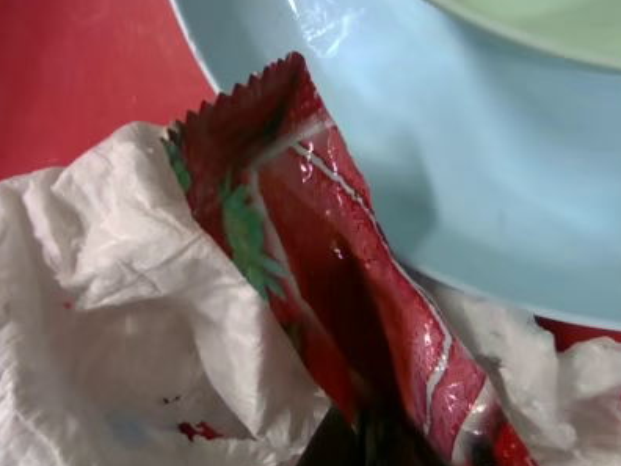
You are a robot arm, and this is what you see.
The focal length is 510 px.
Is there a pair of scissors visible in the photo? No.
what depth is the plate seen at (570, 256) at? 8.9cm.
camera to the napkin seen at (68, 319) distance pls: 8.4cm.
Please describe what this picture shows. A shiny red wrapper with a serrated end and green leaf-like printing lies on crumpled white tissue beside light blue and pale green dishware, with a red surface beneath.
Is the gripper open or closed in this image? It cannot be determined clearly.
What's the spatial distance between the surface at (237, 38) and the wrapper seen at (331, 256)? 4.9cm.
